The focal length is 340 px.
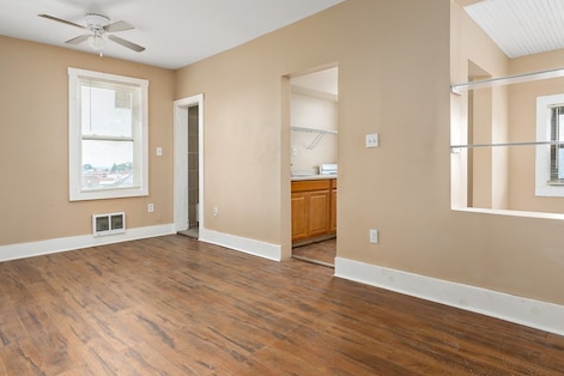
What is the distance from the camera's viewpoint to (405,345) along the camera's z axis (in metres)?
2.12

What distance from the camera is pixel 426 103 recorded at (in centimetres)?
272

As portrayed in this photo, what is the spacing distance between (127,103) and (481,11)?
4.83 meters

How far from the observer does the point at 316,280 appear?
3334 mm

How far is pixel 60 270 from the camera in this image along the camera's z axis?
385cm

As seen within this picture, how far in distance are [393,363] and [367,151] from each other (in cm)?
181

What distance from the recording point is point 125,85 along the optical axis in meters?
5.11

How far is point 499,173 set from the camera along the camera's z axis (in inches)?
170

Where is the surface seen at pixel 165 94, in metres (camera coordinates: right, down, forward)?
(-1.91, -1.57, 5.55)

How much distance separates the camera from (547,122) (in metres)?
4.10

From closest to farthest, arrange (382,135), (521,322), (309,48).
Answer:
(521,322) → (382,135) → (309,48)

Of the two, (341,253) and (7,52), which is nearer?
(341,253)

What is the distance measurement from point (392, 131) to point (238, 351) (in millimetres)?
2118

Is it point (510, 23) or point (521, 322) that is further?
point (510, 23)

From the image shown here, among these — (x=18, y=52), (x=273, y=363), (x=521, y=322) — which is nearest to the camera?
(x=273, y=363)

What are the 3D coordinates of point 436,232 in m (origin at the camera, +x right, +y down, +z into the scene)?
(1.27, 0.36, 2.73)

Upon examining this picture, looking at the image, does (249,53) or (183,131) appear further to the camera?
(183,131)

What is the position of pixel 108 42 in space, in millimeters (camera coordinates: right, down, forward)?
(-2201, -1862, 4266)

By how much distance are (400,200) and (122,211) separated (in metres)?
4.11

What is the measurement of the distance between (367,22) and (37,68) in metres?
4.16

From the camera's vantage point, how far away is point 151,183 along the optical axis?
17.9 ft

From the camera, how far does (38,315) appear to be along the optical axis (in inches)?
106

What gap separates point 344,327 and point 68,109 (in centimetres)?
450
